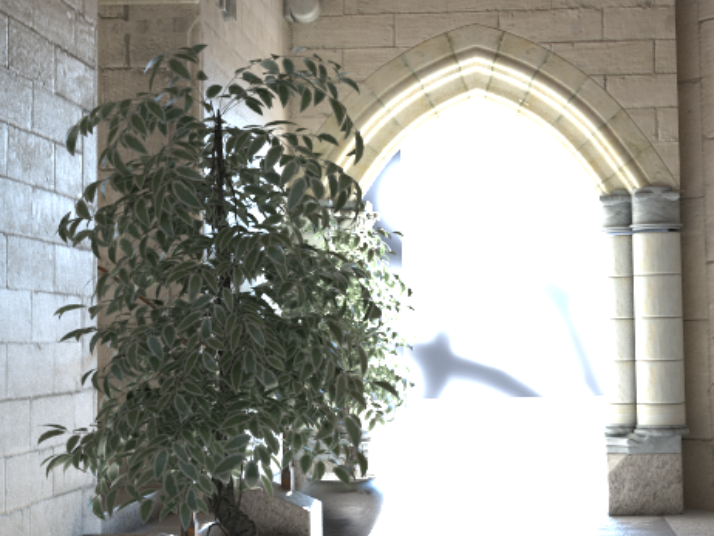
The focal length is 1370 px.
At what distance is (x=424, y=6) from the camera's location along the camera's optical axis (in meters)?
7.52

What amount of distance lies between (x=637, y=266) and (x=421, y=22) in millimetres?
1789

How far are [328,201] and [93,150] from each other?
3.37m

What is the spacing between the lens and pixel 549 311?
9185 mm

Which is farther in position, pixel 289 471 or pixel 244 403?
pixel 289 471

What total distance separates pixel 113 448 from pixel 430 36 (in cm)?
478

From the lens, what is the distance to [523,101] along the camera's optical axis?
7.58 metres

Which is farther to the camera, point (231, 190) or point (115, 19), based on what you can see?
point (115, 19)

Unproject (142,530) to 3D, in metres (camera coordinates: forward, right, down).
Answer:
(4.90, -0.74, 0.91)

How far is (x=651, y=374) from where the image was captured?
7.23m

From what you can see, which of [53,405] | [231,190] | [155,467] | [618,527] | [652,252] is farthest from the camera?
[652,252]

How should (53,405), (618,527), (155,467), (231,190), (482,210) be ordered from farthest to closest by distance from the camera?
(482,210) > (618,527) > (53,405) > (231,190) > (155,467)

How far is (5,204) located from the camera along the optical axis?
3.49 metres

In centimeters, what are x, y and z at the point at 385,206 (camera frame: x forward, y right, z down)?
(936, 20, -42)

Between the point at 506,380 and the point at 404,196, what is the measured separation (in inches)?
56.3

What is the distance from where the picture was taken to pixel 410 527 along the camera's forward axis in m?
7.05

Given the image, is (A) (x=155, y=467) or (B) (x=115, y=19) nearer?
(A) (x=155, y=467)

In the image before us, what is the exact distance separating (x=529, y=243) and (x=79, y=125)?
20.8 ft

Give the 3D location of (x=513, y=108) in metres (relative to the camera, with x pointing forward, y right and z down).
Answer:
(7.62, 0.88, -0.89)

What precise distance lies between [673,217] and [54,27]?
4269 mm

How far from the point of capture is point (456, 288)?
928cm

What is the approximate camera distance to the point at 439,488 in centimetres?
889

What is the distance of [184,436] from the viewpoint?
2915mm
